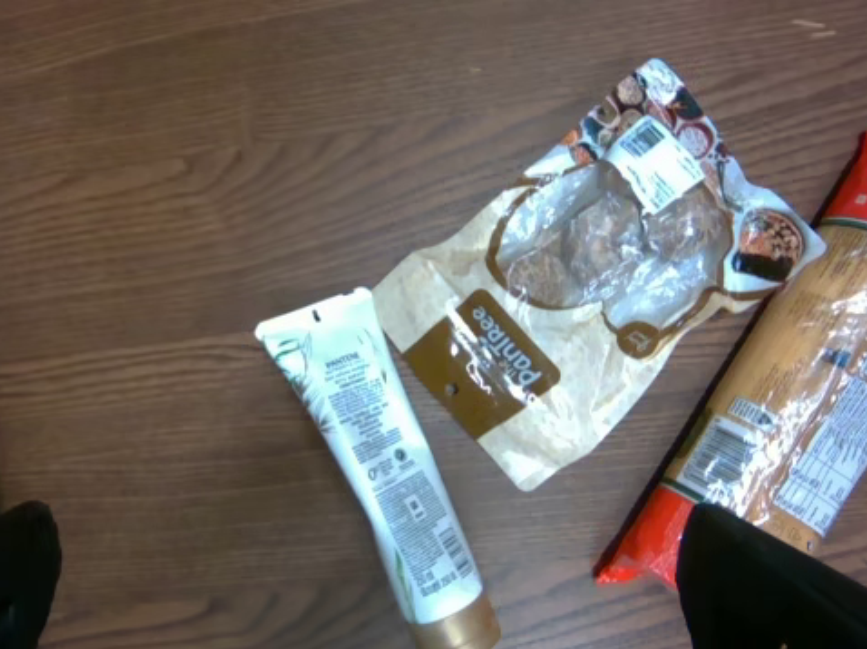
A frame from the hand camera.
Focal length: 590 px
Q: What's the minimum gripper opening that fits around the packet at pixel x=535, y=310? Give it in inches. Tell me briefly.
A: The packet at pixel x=535, y=310 is approximately 5.3in in width.
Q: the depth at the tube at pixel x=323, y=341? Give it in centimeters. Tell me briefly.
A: The distance from the camera to the tube at pixel x=323, y=341 is 34.6cm.
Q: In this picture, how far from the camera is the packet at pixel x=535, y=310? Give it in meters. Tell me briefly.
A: Looking through the camera, the packet at pixel x=535, y=310 is about 0.335m away.
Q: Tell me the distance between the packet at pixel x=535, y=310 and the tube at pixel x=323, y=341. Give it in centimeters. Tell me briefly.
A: From the packet at pixel x=535, y=310 to the tube at pixel x=323, y=341 it is 12.3cm.
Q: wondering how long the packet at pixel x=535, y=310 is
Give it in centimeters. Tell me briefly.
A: A ruler laid along the packet at pixel x=535, y=310 would read about 21.8cm.
